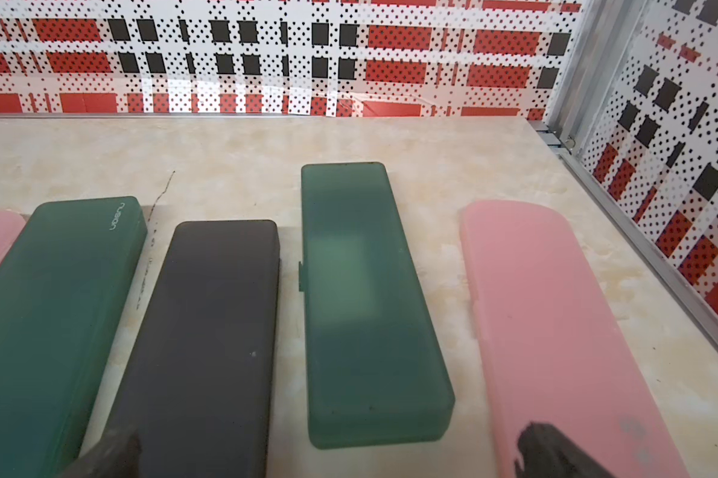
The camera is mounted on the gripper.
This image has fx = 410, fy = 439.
1. Turned upside down by a half turn, would the image show the pink case located at <549, 325> in its left half? Return JSON.
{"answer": "yes"}
2. Would nudging the camera rightward bring the black case located at <205, 376> closer to the middle of the view? Return JSON.
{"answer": "no"}
